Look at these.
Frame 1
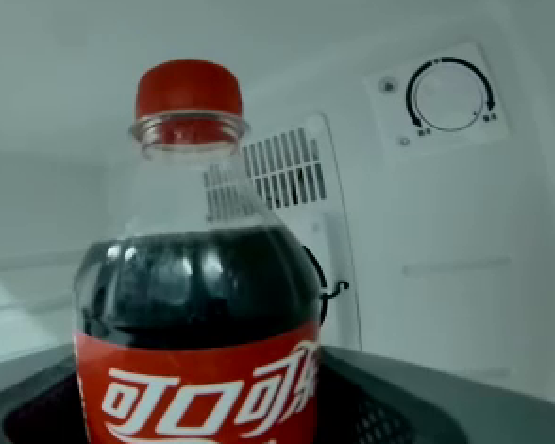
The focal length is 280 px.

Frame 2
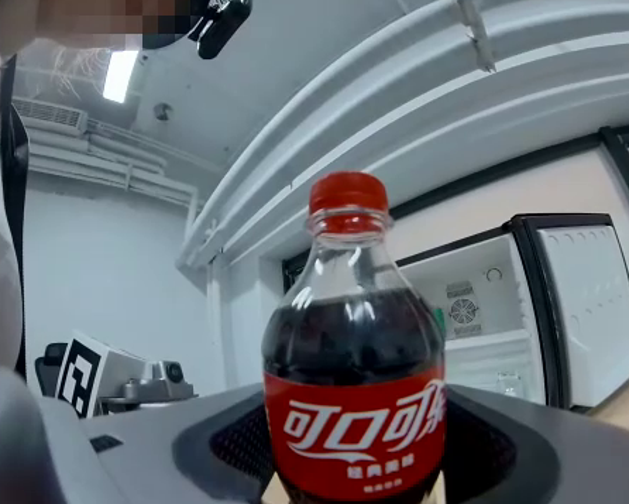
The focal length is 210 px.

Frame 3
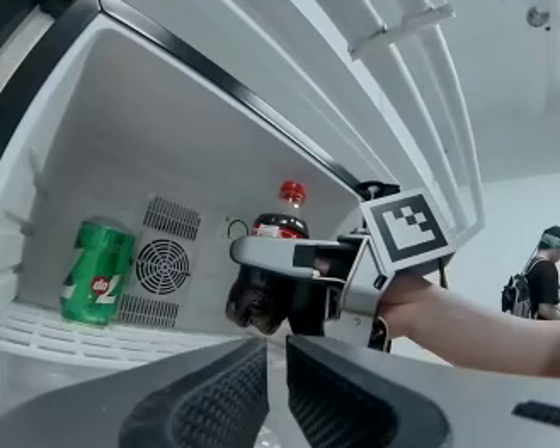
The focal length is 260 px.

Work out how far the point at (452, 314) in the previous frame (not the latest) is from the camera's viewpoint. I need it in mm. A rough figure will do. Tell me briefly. It's about 572 millimetres away.
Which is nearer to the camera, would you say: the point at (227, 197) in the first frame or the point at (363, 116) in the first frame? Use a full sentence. That would be the point at (227, 197) in the first frame.
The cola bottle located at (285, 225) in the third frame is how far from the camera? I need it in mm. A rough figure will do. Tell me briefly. Depth: 250 millimetres.
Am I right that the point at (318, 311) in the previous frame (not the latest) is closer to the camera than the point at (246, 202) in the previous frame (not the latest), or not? yes
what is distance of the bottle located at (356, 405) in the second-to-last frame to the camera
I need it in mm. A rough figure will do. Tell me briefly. Close to 52 millimetres.
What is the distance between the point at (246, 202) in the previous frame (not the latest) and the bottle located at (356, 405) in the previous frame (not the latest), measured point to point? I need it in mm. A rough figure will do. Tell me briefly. I get 1653 millimetres.
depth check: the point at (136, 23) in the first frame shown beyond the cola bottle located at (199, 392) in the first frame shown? yes
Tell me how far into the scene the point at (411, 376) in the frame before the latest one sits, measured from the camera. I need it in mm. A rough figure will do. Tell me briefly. Somewhere near 54 millimetres.
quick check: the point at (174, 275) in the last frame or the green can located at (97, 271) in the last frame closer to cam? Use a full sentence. That's the green can located at (97, 271) in the last frame.
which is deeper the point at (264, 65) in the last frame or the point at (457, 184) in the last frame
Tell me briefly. That's the point at (457, 184) in the last frame.
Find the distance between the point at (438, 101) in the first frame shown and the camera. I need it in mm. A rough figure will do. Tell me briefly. 141 millimetres, roughly.
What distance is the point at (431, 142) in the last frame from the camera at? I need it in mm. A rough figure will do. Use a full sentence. The point at (431, 142) in the last frame sits about 1367 millimetres away.
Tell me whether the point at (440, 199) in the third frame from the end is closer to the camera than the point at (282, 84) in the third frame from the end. yes
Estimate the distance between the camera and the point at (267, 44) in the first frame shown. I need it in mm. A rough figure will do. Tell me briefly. 137 millimetres or so.
